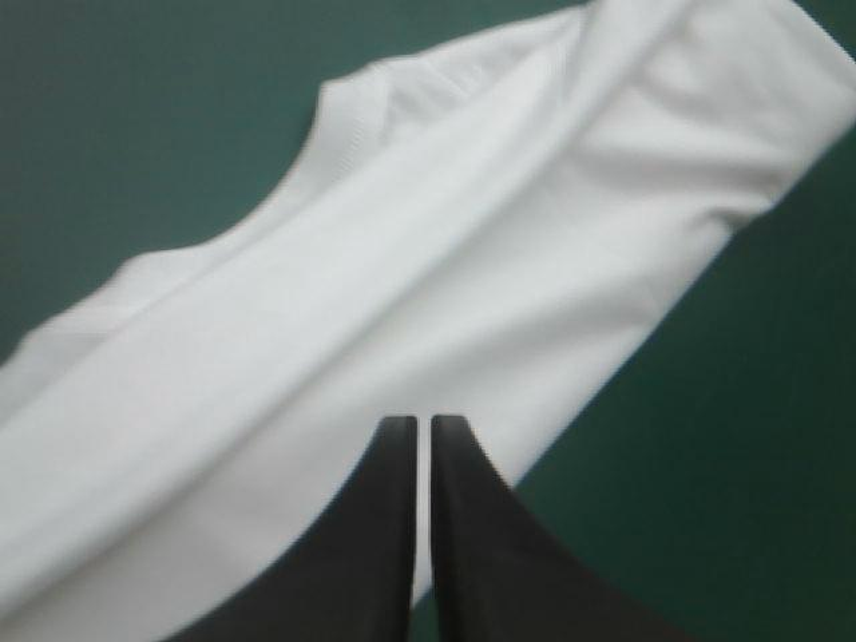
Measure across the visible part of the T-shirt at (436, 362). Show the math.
Physical size ≈ 15.0 cm
Edges: (283, 180), (527, 470)
Apparent size = √((527 - 283)² + (470 - 180)²) = 379 px
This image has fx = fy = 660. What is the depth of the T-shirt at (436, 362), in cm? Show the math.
Depth = focal length · physical size / apparent size = 660 · 15.0 / 379 = 26.1 cm
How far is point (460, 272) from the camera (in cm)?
27.4
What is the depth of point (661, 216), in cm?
31.4
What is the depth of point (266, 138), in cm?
26.5
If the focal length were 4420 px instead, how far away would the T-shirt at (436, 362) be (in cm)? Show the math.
Depth = focal length · physical size / apparent size = 4420 · 15.0 / 379 = 174.9 cm
